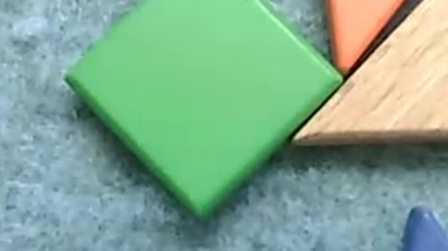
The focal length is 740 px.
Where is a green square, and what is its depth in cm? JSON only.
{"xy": [201, 79], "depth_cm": 12.8}
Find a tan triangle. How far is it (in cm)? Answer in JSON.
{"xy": [422, 87], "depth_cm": 12.7}
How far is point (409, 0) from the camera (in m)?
0.135
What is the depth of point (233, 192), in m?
0.135
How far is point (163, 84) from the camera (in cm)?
12.8
